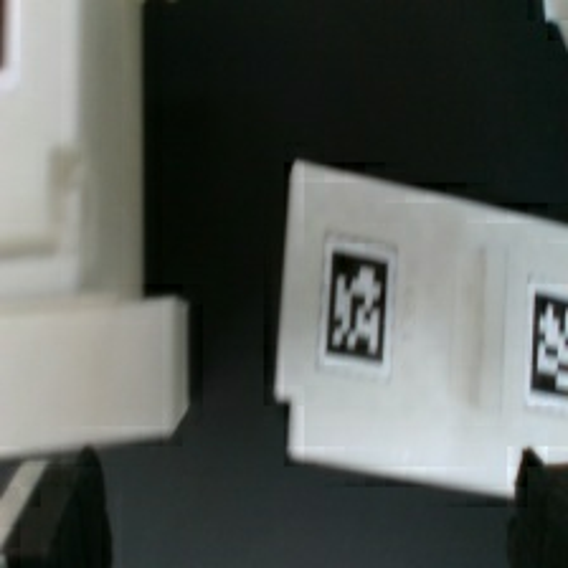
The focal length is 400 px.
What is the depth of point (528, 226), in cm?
14.6
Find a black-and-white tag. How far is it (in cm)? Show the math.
Location: (358, 305)
Endpoints: (324, 304), (392, 308)
Size in pixels = √((392 - 324)² + (308 - 304)²) = 68 px
Actual size ≈ 2.4 cm
Distance = focal length · actual size / size in pixels = 400 · 2.4 / 68 = 14.1 cm
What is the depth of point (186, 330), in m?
0.138
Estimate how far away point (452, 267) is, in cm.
14.2
